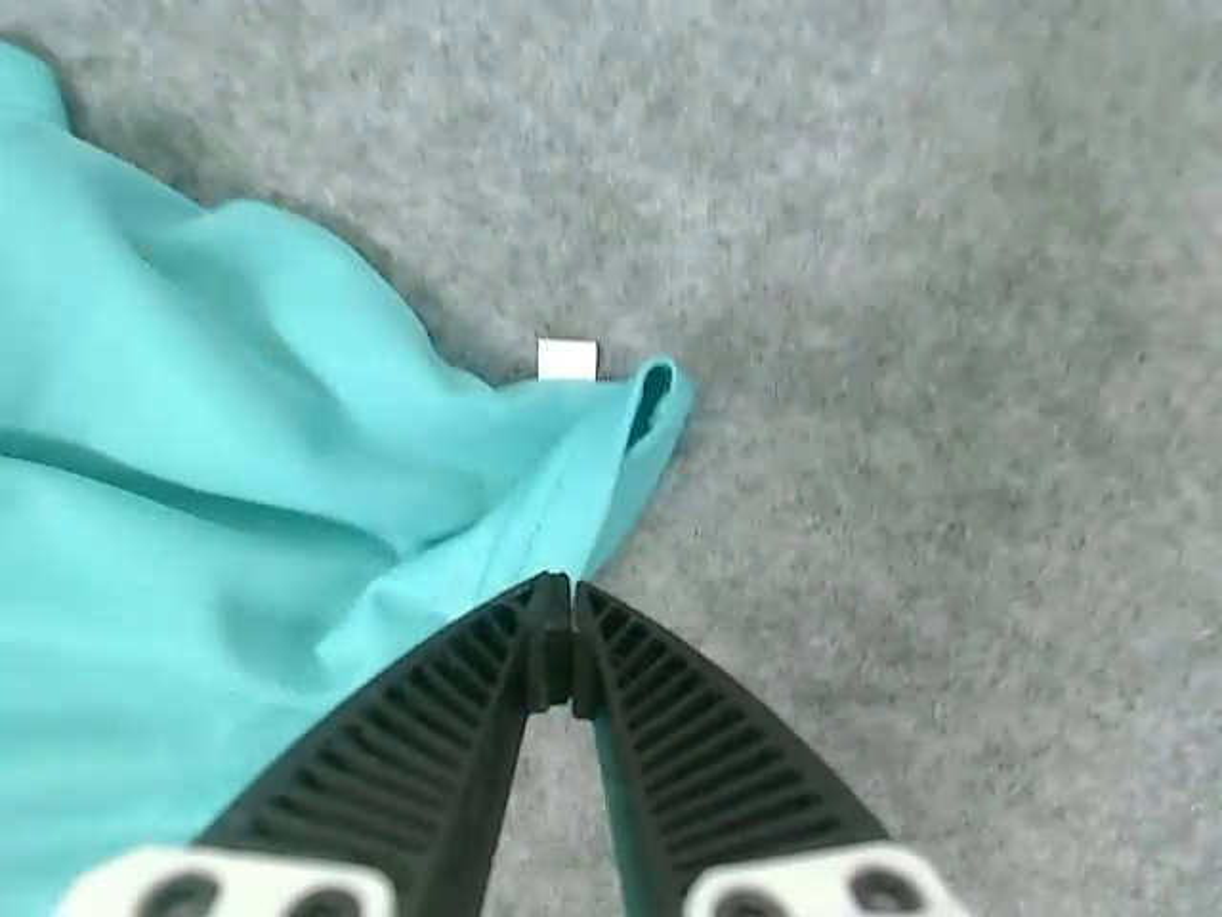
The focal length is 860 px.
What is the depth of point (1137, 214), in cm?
21.1
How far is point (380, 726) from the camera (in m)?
0.09
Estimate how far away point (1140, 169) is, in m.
0.21
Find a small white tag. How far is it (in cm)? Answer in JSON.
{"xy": [568, 362], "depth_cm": 20.2}
